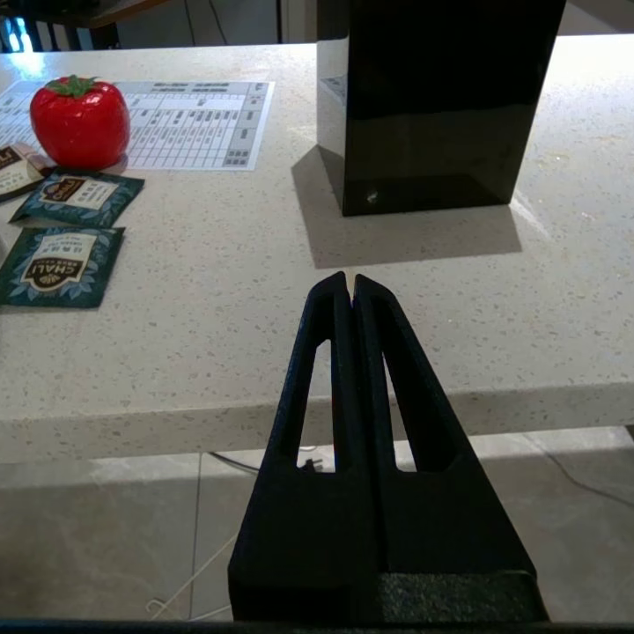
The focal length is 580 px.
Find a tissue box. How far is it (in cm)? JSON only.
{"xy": [432, 98], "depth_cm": 37.5}
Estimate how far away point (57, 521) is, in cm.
118.1
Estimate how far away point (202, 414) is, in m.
0.30
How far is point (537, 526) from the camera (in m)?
1.15
